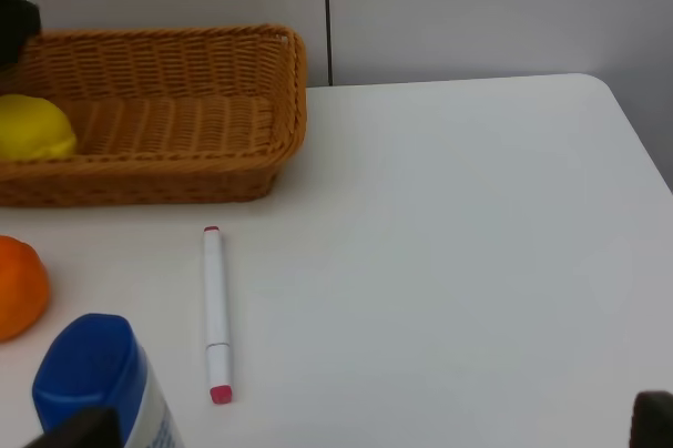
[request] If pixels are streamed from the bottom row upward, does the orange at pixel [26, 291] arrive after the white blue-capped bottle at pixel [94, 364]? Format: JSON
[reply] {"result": "yes"}
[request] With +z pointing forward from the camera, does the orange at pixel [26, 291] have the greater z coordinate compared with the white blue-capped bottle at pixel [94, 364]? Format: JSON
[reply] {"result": "yes"}
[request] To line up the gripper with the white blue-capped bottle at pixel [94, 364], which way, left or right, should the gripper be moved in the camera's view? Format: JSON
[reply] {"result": "left"}
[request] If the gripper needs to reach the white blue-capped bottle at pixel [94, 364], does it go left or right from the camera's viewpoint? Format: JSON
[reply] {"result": "left"}
